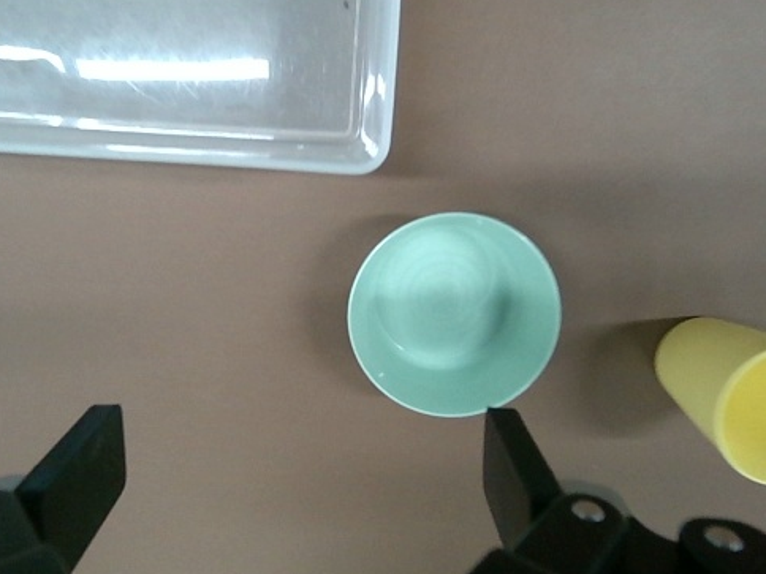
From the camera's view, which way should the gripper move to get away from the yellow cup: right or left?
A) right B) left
B) left
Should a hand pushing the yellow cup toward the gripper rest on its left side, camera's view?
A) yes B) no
B) no
